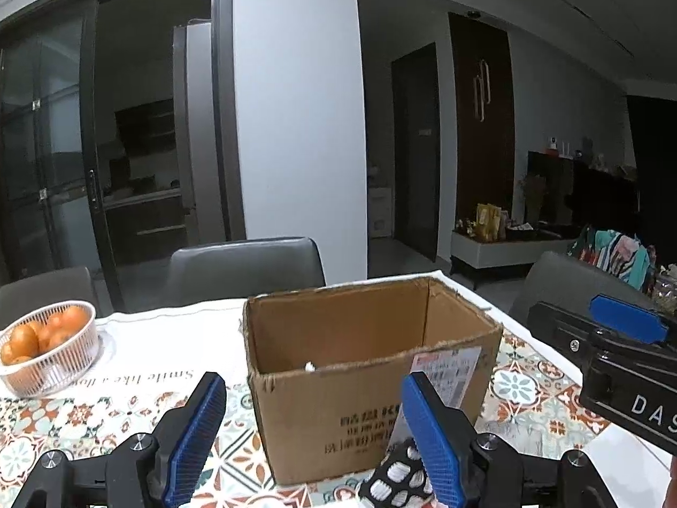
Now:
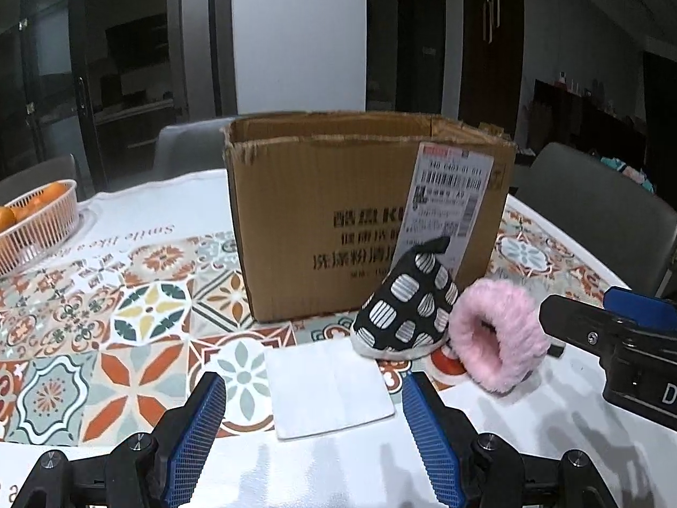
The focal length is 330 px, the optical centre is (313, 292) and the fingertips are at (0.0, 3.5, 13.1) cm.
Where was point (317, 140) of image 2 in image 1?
[327, 371]
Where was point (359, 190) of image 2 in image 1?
[361, 399]
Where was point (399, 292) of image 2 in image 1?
[393, 476]
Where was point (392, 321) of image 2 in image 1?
[388, 494]
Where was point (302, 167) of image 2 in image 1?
[313, 390]
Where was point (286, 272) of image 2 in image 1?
[303, 455]
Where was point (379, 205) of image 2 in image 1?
[378, 406]
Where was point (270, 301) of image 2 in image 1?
[289, 471]
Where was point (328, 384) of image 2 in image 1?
out of view
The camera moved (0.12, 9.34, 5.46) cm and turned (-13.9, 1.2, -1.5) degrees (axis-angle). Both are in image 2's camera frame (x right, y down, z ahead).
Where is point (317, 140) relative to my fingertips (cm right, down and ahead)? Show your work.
Same point in image 1: (327, 371)
Lens distortion: too large to triangulate
Estimated depth ≈ 18.9 cm
Right of the camera ≈ 0.3 cm
Down from the camera ≈ -9.4 cm
Offset = (right, down, depth) - fingertips = (0.3, -9.4, 18.9) - (0.0, 3.5, 13.1) = (0.3, -12.9, 5.8) cm
Would the fingertips close on that exact spot? no
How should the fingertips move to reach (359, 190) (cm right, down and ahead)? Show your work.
Same point in image 1: (361, 399)
Lens distortion: too large to triangulate
Estimated depth ≈ 21.6 cm
Right of the camera ≈ 3.1 cm
Down from the camera ≈ -7.0 cm
Offset = (right, down, depth) - fingertips = (3.1, -7.0, 21.6) - (0.0, 3.5, 13.1) = (3.1, -10.5, 8.5) cm
Would the fingertips close on that exact spot? no
